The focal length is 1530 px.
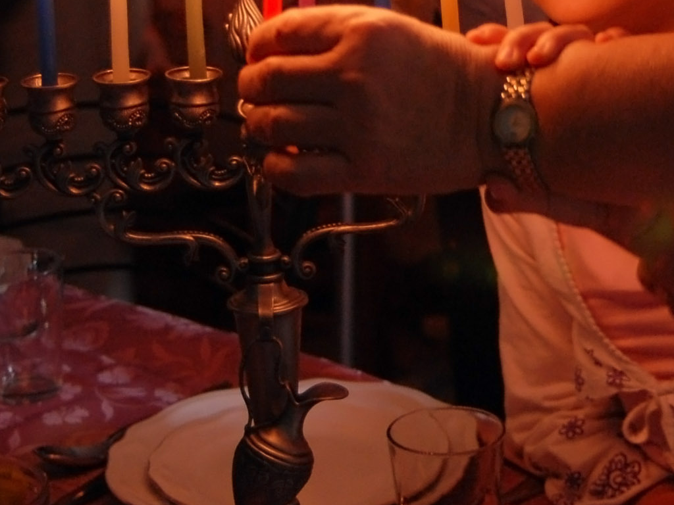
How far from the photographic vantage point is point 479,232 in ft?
7.39

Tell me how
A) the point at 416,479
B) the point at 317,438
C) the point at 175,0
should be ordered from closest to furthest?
the point at 416,479 < the point at 317,438 < the point at 175,0

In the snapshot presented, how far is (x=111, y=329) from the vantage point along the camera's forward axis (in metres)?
1.59

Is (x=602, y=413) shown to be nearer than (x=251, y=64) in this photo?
No

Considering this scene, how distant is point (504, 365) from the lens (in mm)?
1451

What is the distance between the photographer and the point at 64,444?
4.36 ft

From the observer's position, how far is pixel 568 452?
1241mm

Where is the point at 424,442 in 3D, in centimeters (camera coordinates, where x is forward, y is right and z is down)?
(109, 6, 13)

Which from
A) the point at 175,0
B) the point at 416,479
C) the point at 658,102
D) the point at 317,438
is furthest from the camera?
the point at 175,0

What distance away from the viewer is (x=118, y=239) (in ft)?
3.09

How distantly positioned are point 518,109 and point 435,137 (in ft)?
0.17

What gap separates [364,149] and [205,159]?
0.11 metres

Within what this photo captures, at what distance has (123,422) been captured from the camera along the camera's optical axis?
1.38 metres

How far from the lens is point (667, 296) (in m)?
1.06

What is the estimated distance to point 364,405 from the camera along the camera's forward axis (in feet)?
4.41

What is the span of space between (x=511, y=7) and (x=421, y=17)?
2398 millimetres

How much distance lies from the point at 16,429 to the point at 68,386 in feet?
0.32

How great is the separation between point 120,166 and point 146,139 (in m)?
2.66

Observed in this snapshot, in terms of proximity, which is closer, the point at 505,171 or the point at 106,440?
the point at 505,171

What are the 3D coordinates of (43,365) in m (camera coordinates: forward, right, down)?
(1.46, -0.28, 0.11)

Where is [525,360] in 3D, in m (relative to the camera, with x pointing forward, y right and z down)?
(1.44, 0.17, 0.10)

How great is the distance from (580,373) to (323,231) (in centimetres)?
43

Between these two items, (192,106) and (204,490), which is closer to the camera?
(192,106)
